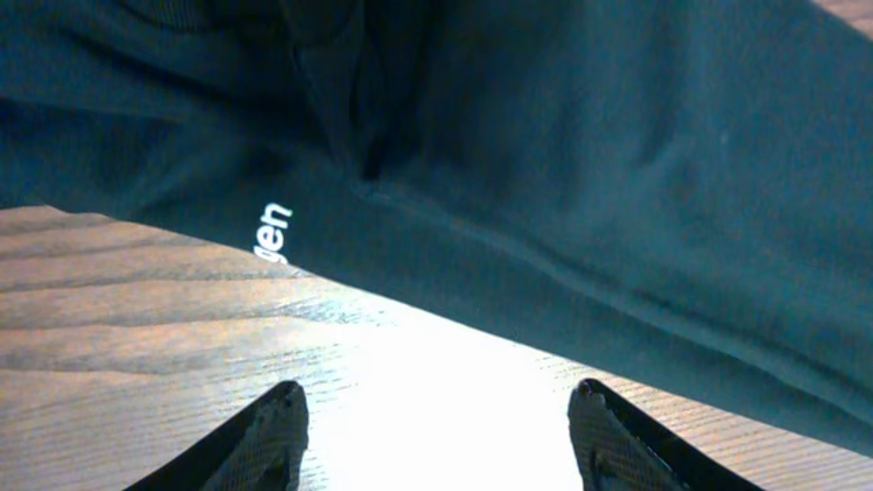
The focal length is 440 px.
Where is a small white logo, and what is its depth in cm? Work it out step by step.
Location: (270, 239)
Opposite edges: (270, 260), (276, 205)
Size in pixels = √((276 − 270)² + (260 − 205)²) = 55 px
Physical size ≈ 2.0 cm
Depth = focal length × physical size ÷ size in pixels = 440 × 2.0 ÷ 55 = 16.0 cm
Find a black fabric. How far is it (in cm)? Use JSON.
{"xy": [570, 169], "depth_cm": 17.1}
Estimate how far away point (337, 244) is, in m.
0.164
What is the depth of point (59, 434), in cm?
16.3
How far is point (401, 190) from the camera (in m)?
0.162
